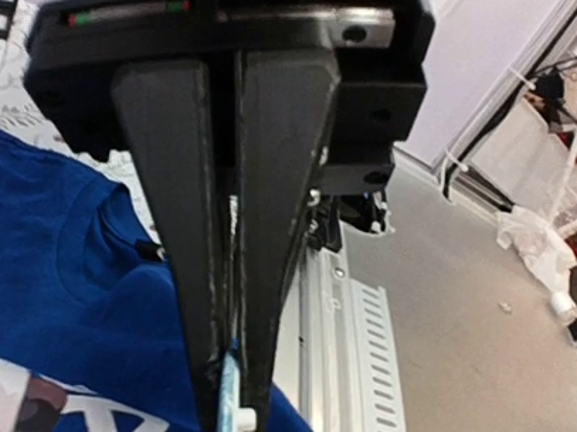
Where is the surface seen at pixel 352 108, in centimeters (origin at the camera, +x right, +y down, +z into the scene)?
(1.7, -2.9, 12.7)

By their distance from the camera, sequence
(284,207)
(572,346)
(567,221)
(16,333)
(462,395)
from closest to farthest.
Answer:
1. (284,207)
2. (16,333)
3. (462,395)
4. (572,346)
5. (567,221)

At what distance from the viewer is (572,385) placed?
496 mm

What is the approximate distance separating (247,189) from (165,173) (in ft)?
0.05

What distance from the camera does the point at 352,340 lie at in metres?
0.34

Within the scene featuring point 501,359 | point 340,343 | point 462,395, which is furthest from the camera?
point 501,359

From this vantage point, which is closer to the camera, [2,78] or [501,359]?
[2,78]

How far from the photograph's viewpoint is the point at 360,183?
0.15 meters

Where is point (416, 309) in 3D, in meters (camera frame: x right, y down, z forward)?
(0.116, 0.082, 0.421)

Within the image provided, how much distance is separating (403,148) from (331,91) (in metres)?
0.63

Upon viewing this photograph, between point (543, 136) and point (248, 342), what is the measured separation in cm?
81.9

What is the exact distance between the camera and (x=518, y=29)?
1.907 ft

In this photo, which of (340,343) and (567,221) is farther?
(567,221)

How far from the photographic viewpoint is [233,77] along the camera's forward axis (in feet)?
0.33

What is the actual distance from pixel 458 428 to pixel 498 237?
1.332 ft

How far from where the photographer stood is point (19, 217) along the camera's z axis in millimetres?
264

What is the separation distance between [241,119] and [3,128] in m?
0.30

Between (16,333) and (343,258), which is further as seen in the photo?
(343,258)

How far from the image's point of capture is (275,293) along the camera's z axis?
0.298 ft

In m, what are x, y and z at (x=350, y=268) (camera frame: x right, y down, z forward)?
(0.054, 0.044, 0.412)

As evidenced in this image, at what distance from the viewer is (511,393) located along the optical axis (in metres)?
0.41

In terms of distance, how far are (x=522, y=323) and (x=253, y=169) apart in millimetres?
539

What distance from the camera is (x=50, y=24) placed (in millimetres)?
101
